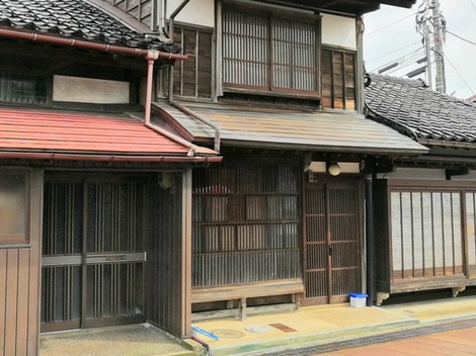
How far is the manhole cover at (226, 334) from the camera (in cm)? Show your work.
Opposite edges: (214, 333), (244, 333)
Real span ~ 36.7 cm
Span in pixels = 244 - 214 = 30 px
Focal length ~ 630 px
Distance = focal length * real span / span in pixels = 630 * 36.7 / 30 = 770.7 cm
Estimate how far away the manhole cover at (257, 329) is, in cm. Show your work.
Opposite edges: (245, 328), (270, 328)
Real span ~ 31.2 cm
Span in pixels = 270 - 245 = 25 px
Distance = focal length * real span / span in pixels = 630 * 31.2 / 25 = 786.2 cm
